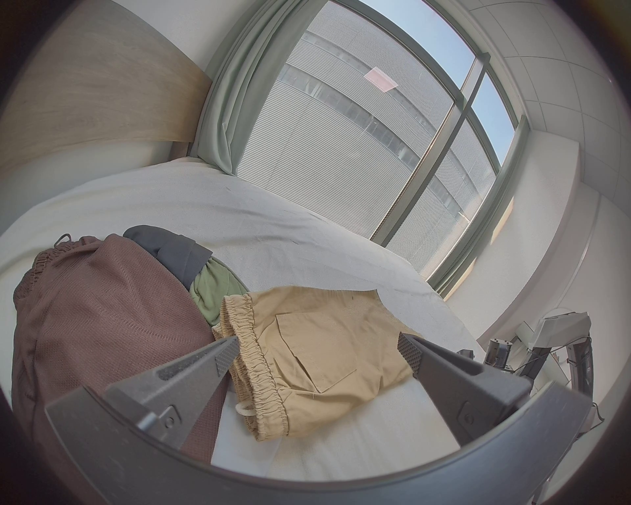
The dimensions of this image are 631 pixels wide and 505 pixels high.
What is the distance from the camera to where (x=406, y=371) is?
0.295 m

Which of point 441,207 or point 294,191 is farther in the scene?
point 441,207

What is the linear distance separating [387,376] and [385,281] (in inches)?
20.20

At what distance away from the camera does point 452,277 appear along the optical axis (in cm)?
162.0

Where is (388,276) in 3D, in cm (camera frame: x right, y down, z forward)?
(37.0, 12.1, 81.2)

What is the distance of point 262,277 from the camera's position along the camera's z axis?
349mm

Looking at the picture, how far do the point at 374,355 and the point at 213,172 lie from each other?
1.000 metres

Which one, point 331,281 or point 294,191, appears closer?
point 331,281

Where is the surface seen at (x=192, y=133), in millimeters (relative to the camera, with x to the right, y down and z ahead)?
(-698, -683, 713)

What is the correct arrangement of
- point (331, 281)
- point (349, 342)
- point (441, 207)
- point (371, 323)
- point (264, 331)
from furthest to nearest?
1. point (441, 207)
2. point (331, 281)
3. point (371, 323)
4. point (349, 342)
5. point (264, 331)

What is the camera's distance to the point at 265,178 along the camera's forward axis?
106.9 centimetres

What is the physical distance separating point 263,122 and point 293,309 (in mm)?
1142

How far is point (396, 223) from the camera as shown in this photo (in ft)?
4.475

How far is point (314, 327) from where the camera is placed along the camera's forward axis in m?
0.271

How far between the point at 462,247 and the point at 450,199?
0.567m

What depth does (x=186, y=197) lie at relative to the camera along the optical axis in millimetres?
425

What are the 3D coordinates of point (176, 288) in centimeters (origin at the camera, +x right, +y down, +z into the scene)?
(-17.6, 4.5, 17.7)

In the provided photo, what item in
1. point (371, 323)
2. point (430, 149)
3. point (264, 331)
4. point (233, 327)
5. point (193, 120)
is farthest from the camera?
point (430, 149)

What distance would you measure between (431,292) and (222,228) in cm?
130.8

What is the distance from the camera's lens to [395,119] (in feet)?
3.369

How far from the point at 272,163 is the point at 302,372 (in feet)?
3.800

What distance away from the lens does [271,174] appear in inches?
41.98

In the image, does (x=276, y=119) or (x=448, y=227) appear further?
(x=448, y=227)
